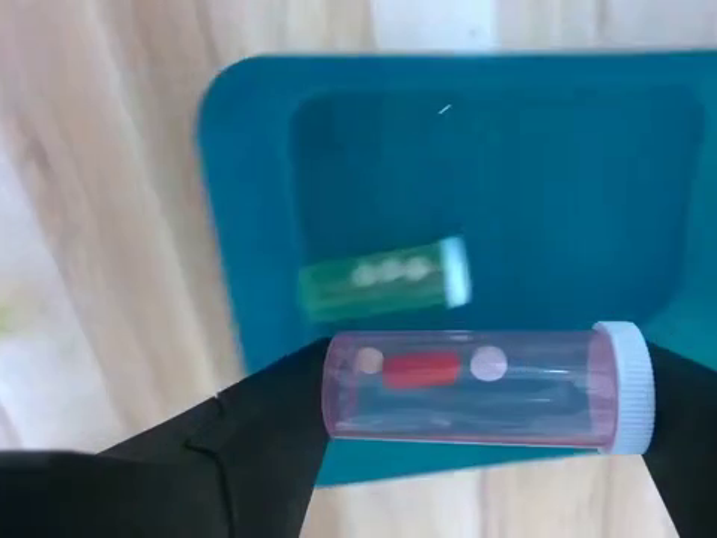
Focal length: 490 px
The green bottle at 386,280 and the pink pill bottle at 460,384: which of them is farther from the lens? the green bottle
I'd like the real length of the green bottle at 386,280, please. Use centimetres. 6.5 centimetres
Edge to edge, how wide is the green bottle at 386,280? Use centimetres. 2.4 centimetres
Where along the depth axis is the white cap, counting from the camera? Use centimetres. 9.0 centimetres
